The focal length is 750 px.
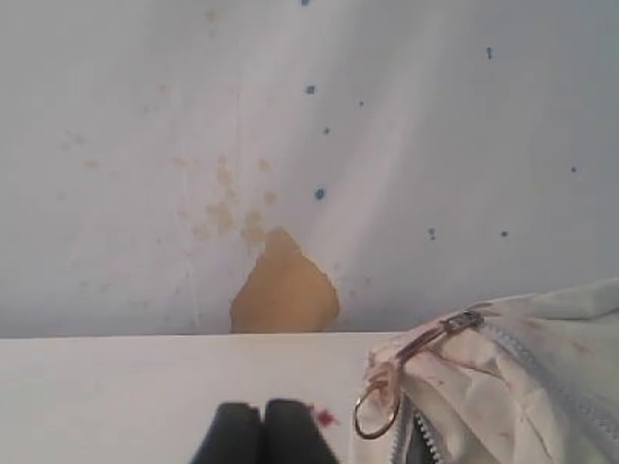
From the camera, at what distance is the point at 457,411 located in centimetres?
34.4

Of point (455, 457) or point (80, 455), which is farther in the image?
point (80, 455)

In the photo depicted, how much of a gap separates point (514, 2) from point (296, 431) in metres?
0.697

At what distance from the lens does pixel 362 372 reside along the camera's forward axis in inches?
27.33

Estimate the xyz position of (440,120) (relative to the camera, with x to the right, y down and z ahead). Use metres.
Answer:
(0.129, -0.110, 0.761)

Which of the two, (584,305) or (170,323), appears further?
(170,323)

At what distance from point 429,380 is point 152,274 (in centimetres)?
50.1

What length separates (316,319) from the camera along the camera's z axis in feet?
2.679

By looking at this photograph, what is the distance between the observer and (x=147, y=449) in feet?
1.867

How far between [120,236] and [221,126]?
161 millimetres

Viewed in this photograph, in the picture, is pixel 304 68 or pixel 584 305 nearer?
pixel 584 305

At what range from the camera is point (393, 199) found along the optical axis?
782 millimetres

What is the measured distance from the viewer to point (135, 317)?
2.679ft

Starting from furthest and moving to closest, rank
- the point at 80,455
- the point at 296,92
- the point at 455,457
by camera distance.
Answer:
1. the point at 296,92
2. the point at 80,455
3. the point at 455,457

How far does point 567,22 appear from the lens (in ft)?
2.417

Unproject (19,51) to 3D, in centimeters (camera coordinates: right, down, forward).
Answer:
(-28.3, -17.7, 72.3)

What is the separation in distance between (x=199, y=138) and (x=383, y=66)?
0.637 feet

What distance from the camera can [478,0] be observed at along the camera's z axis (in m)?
0.728

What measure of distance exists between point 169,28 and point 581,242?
1.533ft

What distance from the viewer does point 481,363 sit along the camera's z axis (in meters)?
0.348

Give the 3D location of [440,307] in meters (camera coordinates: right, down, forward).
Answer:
(0.139, 0.080, 0.815)

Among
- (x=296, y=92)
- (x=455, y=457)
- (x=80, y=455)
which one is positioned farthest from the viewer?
(x=296, y=92)

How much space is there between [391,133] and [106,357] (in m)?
0.362
